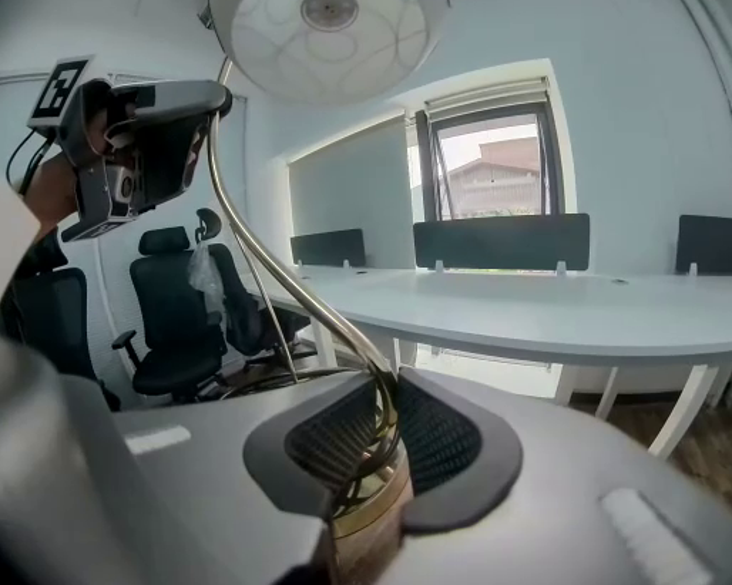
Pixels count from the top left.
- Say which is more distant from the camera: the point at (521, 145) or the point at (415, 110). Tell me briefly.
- The point at (415, 110) is farther.
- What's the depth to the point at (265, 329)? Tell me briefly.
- 1231 mm.
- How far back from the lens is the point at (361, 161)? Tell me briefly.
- Maybe 1311 mm.
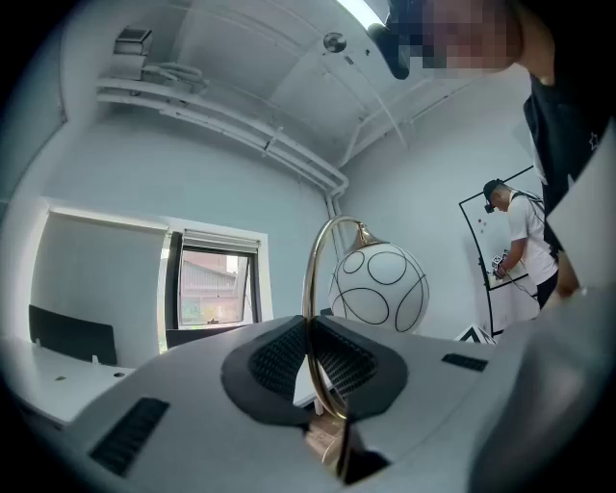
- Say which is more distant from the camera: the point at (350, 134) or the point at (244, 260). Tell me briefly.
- The point at (350, 134) is farther.
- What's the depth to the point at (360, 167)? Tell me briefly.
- 2191 mm.
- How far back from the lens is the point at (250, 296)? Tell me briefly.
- Maybe 1305 mm.
